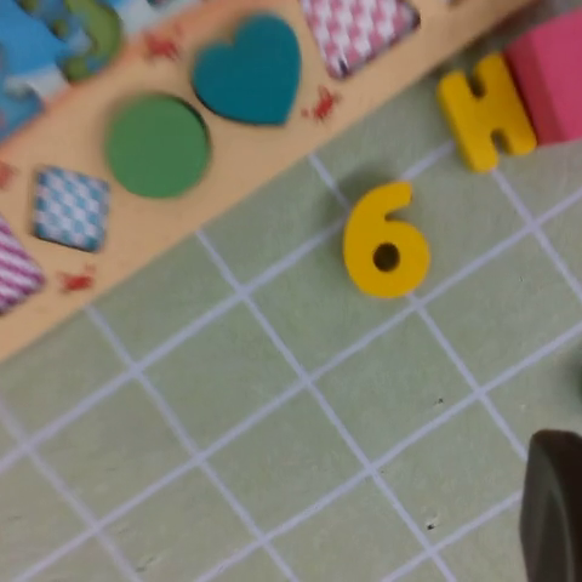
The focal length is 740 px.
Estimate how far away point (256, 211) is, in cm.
25.4
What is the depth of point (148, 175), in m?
0.244
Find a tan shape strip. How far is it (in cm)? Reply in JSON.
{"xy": [120, 237], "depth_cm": 25.2}
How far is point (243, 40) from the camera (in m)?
0.242
